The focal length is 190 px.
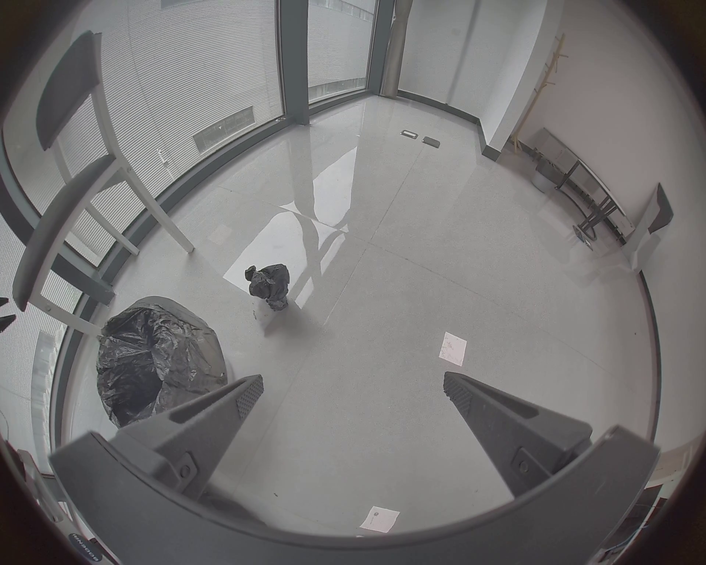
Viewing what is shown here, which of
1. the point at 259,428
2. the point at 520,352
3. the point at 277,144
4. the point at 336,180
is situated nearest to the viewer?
the point at 259,428

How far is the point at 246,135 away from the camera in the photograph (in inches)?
33.57

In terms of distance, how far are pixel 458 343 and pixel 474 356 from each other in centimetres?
6.7

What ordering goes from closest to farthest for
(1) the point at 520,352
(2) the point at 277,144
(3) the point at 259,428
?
(3) the point at 259,428, (1) the point at 520,352, (2) the point at 277,144

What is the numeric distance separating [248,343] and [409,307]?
1.492 ft

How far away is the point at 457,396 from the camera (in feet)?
0.257

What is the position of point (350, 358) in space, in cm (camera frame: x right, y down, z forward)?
(-0.6, 19.0, 45.9)

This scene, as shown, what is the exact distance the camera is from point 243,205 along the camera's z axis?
673 mm

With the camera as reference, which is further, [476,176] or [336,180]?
[476,176]

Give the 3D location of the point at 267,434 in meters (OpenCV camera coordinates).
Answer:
(-0.205, 0.364, 0.354)

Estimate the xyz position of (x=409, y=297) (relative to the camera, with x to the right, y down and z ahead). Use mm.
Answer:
(166, 45, 546)

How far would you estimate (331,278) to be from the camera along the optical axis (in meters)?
0.555

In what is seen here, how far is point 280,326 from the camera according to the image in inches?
18.87

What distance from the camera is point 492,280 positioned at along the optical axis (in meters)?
0.601

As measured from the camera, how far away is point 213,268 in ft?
1.764

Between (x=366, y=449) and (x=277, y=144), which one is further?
(x=277, y=144)

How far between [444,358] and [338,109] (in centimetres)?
192.6

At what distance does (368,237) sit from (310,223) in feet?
0.697

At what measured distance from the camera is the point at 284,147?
0.906m

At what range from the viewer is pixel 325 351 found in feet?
1.514

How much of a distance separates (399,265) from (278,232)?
0.421 meters

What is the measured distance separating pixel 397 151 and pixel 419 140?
0.313 meters

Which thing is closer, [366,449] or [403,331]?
[366,449]
